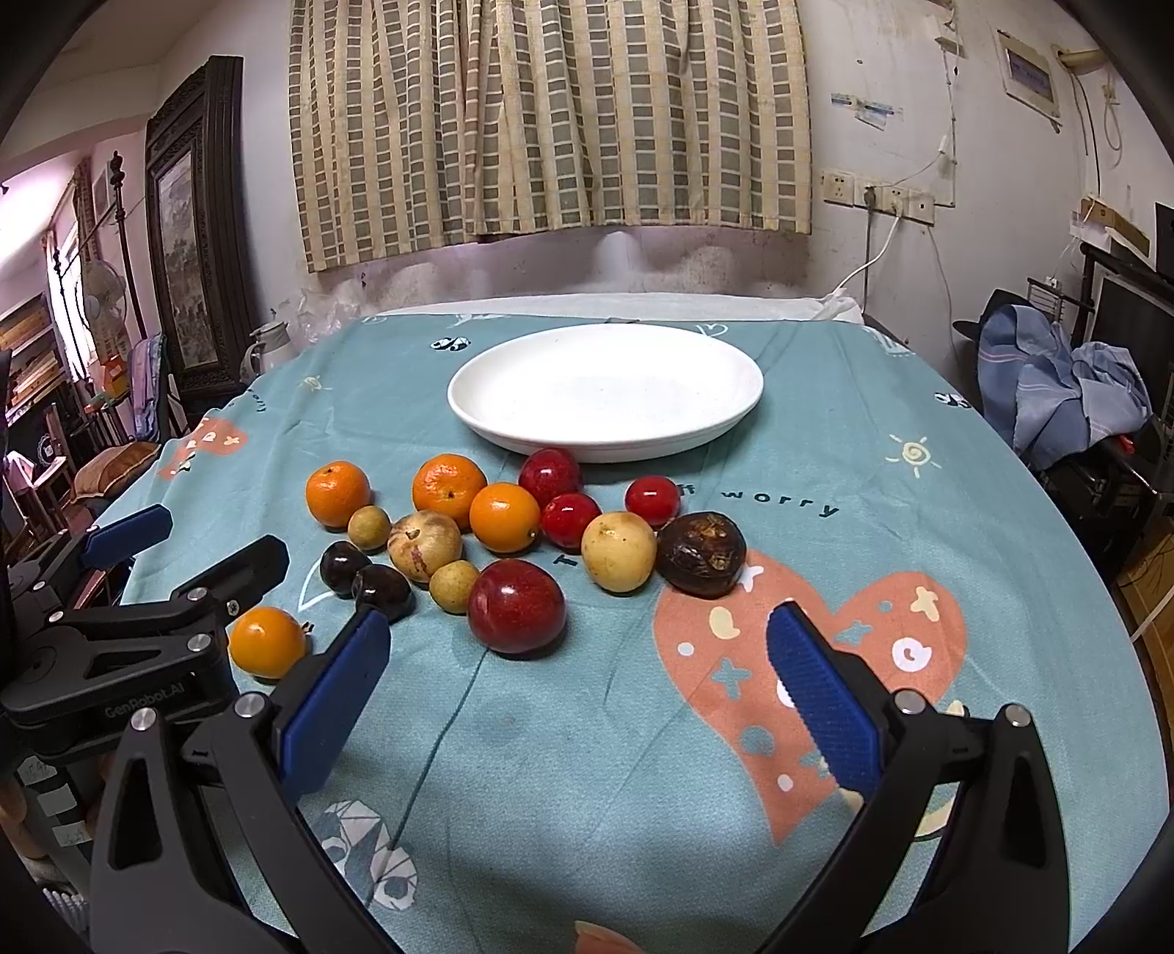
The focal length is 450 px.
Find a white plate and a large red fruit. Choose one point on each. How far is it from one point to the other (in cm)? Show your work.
White plate: at (605, 392), depth: about 39.1 cm
Large red fruit: at (515, 601), depth: about 17.3 cm
Gap in the image plane: about 13.3 cm
Depth gap = 39.1 - 17.3 = 21.8 cm
Total distance = sqrt(gap in the image plane^2 + depth gap^2) = sqrt(13.3^2 + 21.8^2) = 25.5 cm
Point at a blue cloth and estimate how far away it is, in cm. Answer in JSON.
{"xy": [637, 780], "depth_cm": 13.2}
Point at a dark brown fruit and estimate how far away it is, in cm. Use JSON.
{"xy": [698, 548], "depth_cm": 20.2}
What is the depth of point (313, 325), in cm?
108.2
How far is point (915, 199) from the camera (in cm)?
76.9
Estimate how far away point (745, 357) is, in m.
0.37
